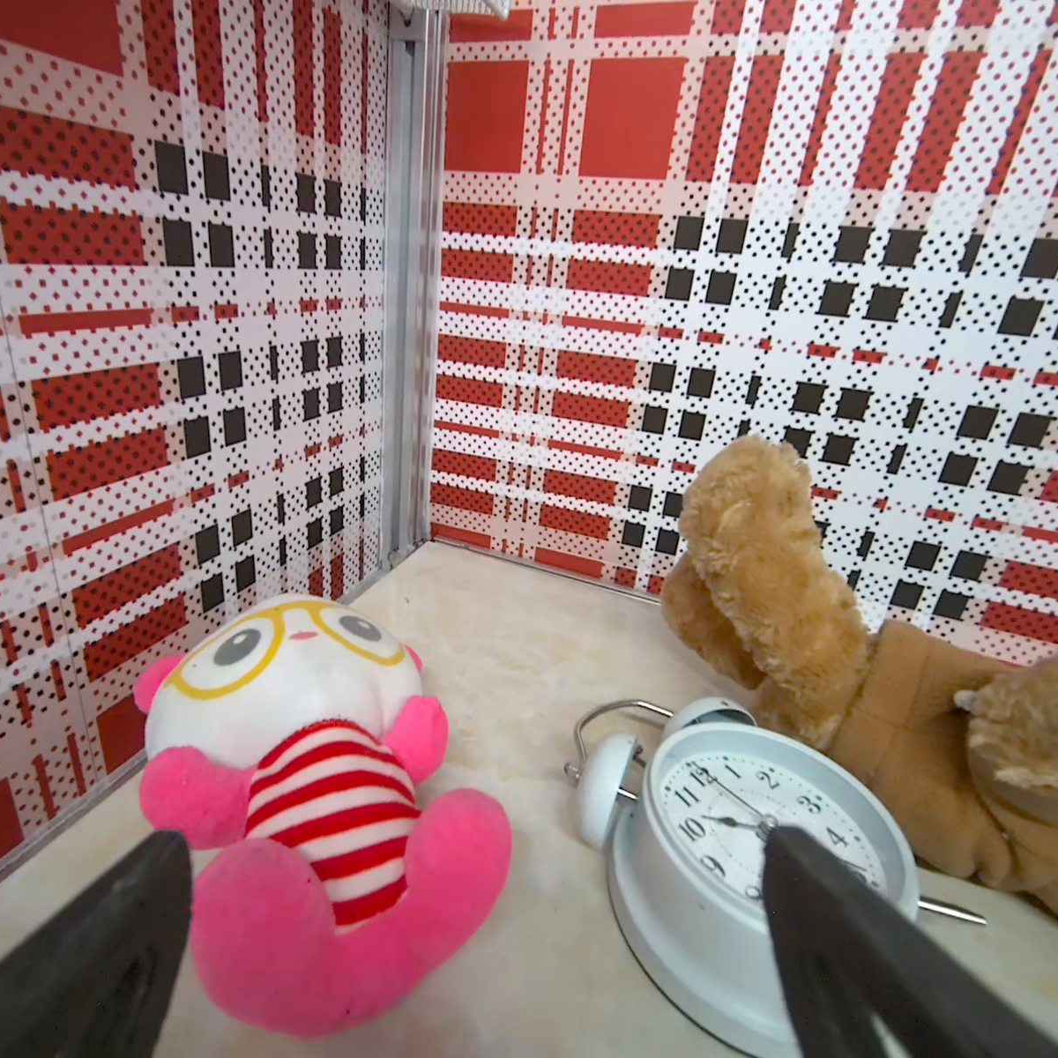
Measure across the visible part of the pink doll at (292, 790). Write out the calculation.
True size ≈ 16.7 cm
Edge pixels: (208, 638), (405, 993)
Size in the image = √((405 - 208)² + (993 - 638)²) = 406 px
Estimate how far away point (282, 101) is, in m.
0.384
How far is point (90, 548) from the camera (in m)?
0.325
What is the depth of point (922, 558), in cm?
47.3
